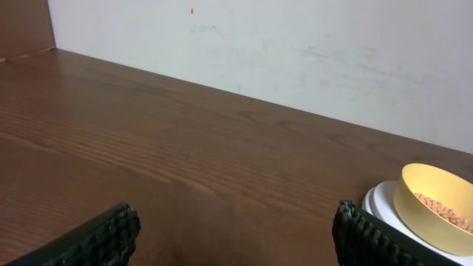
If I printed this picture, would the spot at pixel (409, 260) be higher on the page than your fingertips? no
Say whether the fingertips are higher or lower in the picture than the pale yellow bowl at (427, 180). lower
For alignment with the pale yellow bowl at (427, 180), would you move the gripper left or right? right
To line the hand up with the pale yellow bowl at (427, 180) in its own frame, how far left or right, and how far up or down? right by 265 millimeters; down by 134 millimeters
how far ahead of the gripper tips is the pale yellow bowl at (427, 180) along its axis 201 millimeters
